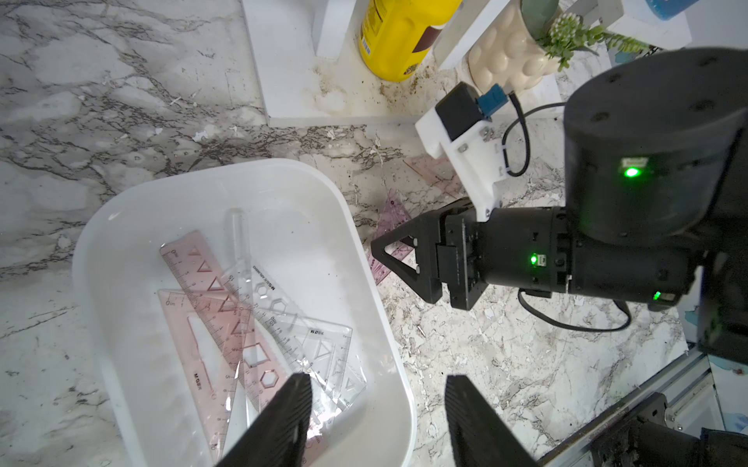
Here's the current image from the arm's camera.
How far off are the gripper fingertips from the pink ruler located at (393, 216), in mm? 219
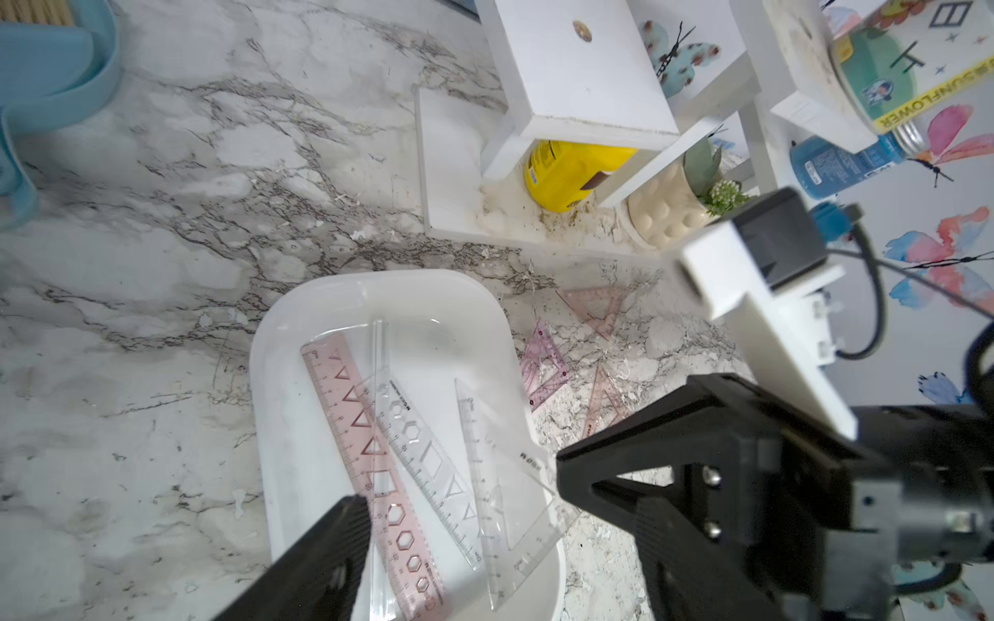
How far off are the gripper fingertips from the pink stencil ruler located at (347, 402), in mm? 202
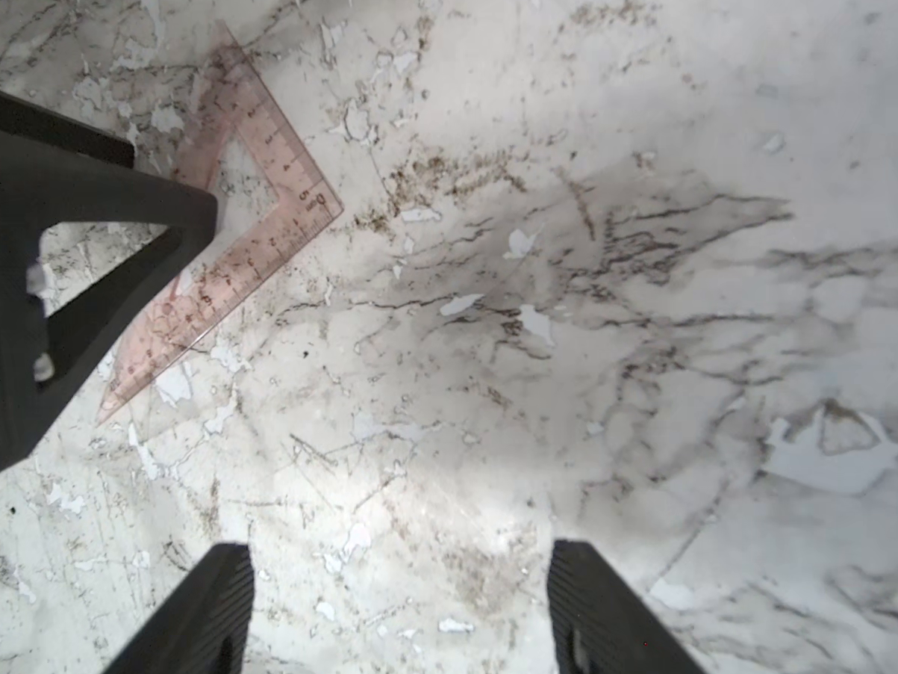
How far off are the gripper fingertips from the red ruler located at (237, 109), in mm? 130
